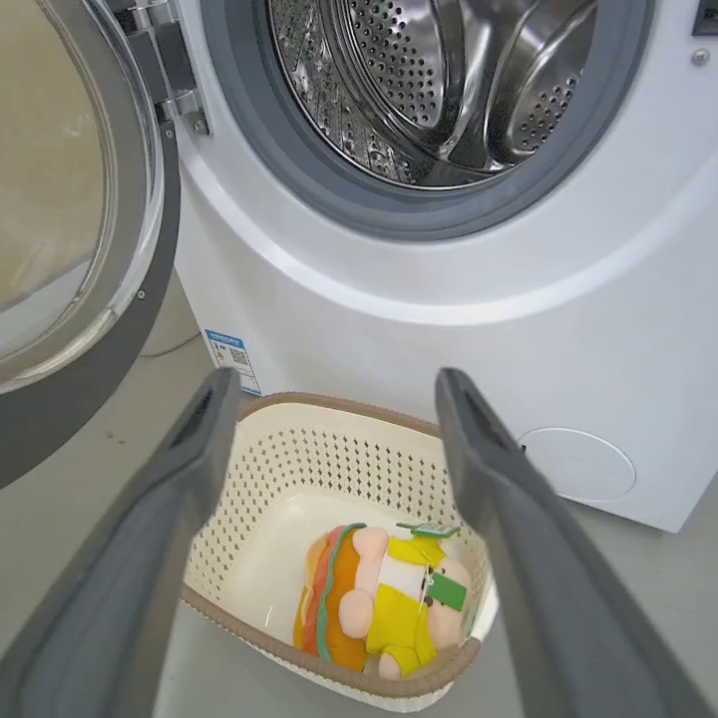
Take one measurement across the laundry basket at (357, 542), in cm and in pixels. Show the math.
Real size ~ 24.5 cm
Edge pixels: (308, 677), (404, 416)
Apparent size = sqrt((404 - 308)**2 + (677 - 416)**2) = 278 px
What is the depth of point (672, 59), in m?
0.280
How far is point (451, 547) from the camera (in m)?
0.458
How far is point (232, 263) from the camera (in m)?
0.566
